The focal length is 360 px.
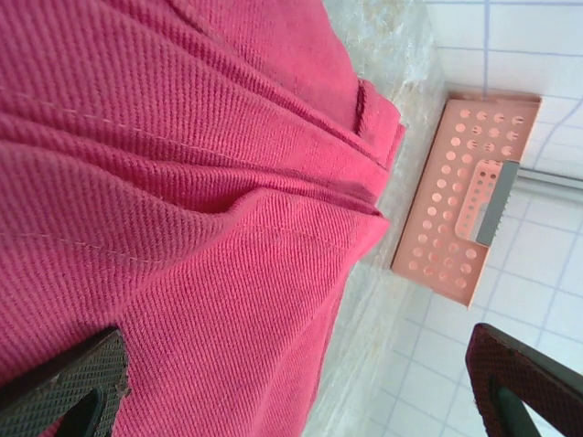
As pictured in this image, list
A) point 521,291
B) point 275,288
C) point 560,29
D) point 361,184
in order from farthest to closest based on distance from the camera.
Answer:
point 521,291 → point 560,29 → point 361,184 → point 275,288

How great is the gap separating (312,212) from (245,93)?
0.193ft

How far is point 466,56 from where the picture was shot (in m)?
0.301

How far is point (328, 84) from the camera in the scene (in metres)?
0.153

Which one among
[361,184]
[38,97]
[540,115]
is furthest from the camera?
[540,115]

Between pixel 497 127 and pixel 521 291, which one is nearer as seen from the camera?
pixel 497 127

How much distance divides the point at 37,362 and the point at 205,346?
5.3 centimetres

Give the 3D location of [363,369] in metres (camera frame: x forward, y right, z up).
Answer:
(0.430, 0.087, -0.183)

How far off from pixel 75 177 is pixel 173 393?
0.248 feet

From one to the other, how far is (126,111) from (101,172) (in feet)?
0.055

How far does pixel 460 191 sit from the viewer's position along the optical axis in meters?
0.350

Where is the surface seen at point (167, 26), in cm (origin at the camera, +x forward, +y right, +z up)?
(8.4, -2.9, 4.5)

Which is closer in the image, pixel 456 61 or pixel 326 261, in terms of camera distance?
pixel 326 261

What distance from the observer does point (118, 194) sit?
8.0 centimetres

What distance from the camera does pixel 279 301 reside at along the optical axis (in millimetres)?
151

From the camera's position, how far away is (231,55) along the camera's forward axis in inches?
3.98

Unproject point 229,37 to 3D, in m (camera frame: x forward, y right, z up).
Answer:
(0.102, -0.018, 0.052)

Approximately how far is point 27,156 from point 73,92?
0.64 inches

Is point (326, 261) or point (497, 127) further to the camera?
point (497, 127)

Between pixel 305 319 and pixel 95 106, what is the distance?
0.397 feet

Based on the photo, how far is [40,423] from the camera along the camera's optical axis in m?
0.065

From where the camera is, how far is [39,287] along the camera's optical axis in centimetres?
7.5

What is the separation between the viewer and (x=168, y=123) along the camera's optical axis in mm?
93
